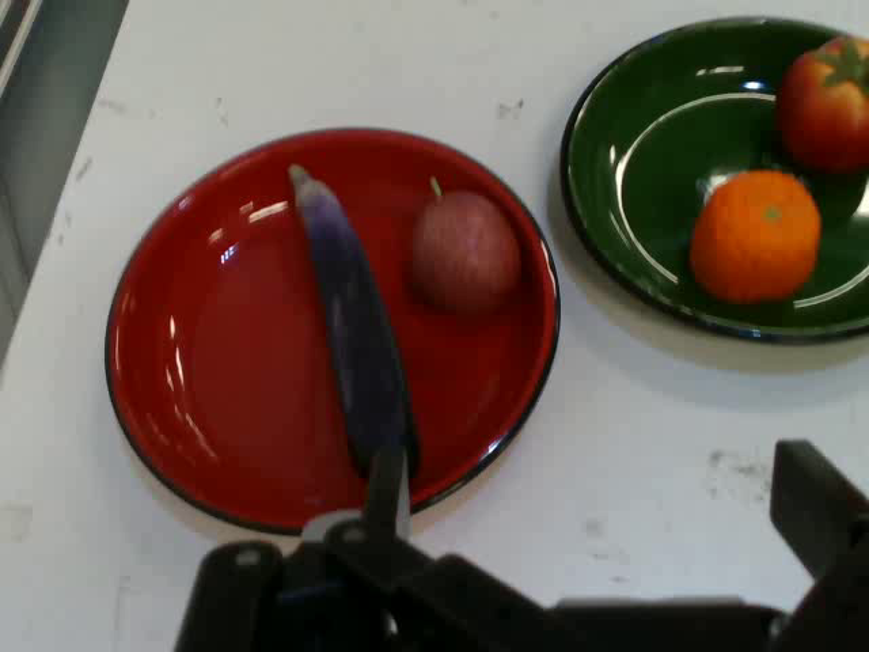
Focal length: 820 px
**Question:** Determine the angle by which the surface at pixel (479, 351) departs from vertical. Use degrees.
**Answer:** 89

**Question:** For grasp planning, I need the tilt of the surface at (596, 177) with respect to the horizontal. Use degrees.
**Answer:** 44

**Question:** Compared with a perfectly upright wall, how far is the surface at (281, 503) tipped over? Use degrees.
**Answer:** 37

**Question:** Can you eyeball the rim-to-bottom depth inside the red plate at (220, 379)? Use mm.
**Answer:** 34

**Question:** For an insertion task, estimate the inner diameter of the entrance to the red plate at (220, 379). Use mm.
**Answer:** 230

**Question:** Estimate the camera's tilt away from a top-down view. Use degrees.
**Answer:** 28

